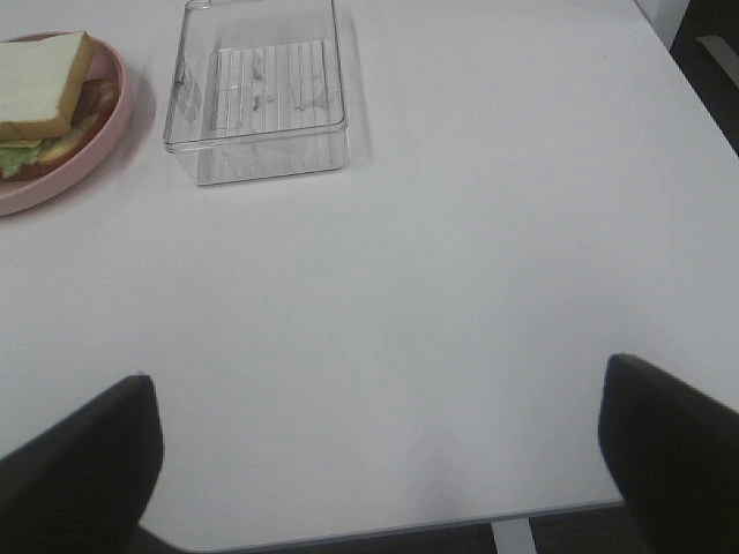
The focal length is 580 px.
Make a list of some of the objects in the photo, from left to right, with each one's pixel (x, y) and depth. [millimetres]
pink plate: [15, 196], 419 mm
sandwich: [49, 112], 454 mm
clear plastic container: [256, 94], 506 mm

